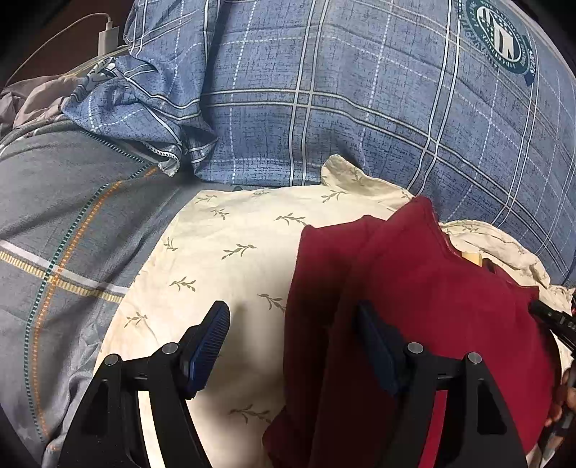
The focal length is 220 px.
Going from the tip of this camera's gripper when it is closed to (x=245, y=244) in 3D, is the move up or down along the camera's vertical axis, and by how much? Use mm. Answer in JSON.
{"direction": "up", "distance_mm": 36}

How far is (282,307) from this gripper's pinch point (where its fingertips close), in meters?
0.02

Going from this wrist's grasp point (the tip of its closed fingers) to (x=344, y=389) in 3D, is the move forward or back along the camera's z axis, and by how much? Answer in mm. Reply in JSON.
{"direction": "back", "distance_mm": 36}

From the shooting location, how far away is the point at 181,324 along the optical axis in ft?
0.44

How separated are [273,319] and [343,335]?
5.2 centimetres

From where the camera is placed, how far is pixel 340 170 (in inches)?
8.97

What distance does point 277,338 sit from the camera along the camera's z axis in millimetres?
136

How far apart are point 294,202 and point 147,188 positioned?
0.514ft

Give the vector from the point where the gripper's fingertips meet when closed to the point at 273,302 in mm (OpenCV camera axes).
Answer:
(-11, 4, 20)

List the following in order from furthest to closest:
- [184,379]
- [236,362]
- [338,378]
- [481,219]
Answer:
[481,219] → [236,362] → [338,378] → [184,379]

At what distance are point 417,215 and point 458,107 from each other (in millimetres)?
157

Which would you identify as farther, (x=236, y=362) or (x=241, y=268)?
(x=241, y=268)

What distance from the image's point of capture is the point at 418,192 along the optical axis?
225 mm

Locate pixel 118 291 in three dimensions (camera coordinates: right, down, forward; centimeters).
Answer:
(-15.5, 4.1, 15.7)

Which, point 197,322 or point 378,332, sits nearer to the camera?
point 378,332

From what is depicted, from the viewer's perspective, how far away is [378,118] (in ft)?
0.62

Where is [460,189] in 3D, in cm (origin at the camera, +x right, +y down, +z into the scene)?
(20.7, -6.8, 20.6)

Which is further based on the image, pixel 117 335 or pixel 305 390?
pixel 117 335

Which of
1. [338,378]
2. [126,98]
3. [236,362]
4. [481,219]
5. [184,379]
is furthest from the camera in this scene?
[481,219]

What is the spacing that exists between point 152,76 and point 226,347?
0.29m

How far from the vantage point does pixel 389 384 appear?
0.06 metres

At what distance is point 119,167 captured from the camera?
6.64 inches

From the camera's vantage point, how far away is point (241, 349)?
0.13 m

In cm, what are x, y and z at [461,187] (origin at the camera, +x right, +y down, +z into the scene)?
(20.7, -7.1, 20.4)

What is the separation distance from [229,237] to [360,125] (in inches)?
6.68

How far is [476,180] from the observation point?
7.61 inches

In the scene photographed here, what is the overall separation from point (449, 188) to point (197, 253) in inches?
10.92
